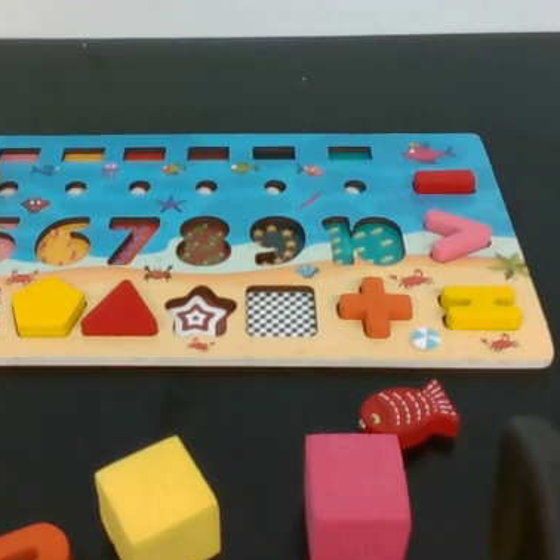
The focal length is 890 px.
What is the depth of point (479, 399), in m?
0.39
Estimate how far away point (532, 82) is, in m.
0.58
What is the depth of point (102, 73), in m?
0.62
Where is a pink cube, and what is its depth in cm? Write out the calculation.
Location: (357, 483)
Edge pixels: (305, 502), (408, 502)
Size in the image = 408 − 305 = 103 px
Physical size ≈ 3.4 cm
Distance from the camera = focal length × physical size / size in the image = 890 × 3.4 / 103 = 29.4 cm
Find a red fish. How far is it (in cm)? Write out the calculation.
Location: (412, 415)
Edge pixels: (362, 427), (451, 406)
Size in the image = √((451 − 362)² + (427 − 406)²) = 91 px
Physical size ≈ 3.9 cm
Distance from the camera = focal length × physical size / size in the image = 890 × 3.9 / 91 = 38.1 cm
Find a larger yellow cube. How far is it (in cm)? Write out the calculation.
Location: (159, 511)
Edge pixels: (109, 537), (209, 487)
Size in the image = √((209 − 109)² + (537 − 487)²) = 112 px
Physical size ≈ 4.2 cm
Distance from the camera = focal length × physical size / size in the image = 890 × 4.2 / 112 = 33.4 cm
